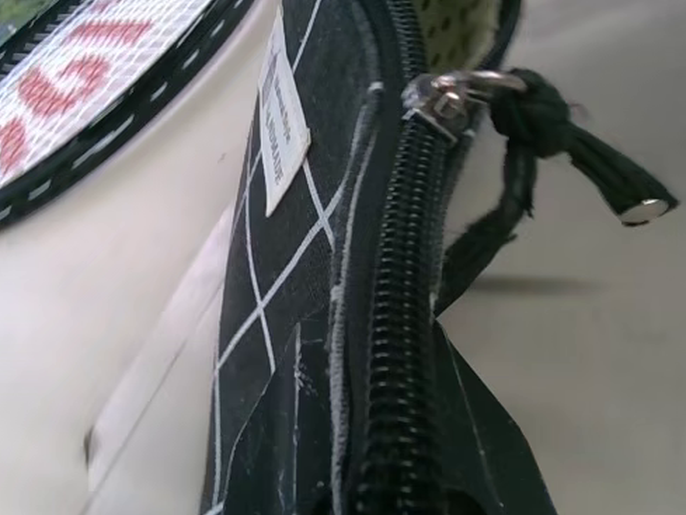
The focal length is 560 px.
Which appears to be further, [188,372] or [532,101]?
[188,372]

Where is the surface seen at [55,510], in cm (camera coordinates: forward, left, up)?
(15.3, 8.5, -7.5)

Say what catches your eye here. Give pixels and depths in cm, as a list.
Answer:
- white label (282, 121): 12.9 cm

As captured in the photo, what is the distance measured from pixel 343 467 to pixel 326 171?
0.059 meters

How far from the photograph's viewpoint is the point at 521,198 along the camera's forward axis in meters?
0.105

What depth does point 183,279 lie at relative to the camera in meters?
0.197

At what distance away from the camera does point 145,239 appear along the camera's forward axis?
0.223 m

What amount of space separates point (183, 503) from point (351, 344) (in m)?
0.103

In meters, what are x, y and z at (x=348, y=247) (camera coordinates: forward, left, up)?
(0.068, -0.001, 0.001)

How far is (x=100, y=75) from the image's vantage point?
32.3 centimetres

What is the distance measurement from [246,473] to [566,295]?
3.78 inches

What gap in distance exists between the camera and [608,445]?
0.110 meters

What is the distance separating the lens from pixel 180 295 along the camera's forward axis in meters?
0.192

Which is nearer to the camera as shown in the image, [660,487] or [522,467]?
[522,467]

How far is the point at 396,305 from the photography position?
0.063m

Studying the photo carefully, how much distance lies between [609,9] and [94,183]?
230mm

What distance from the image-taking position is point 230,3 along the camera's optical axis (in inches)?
12.02

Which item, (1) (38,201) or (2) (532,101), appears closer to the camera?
(2) (532,101)
